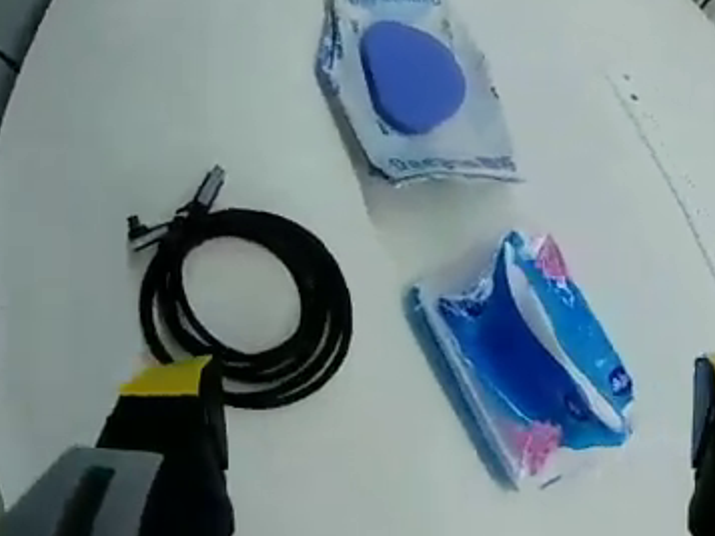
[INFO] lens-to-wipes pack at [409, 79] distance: 27.9 cm
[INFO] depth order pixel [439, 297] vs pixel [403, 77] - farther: pixel [403, 77]
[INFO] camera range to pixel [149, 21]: 27.1 cm
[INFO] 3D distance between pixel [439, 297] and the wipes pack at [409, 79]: 16.0 cm
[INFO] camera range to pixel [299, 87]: 27.4 cm
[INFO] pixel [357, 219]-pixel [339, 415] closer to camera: pixel [339, 415]
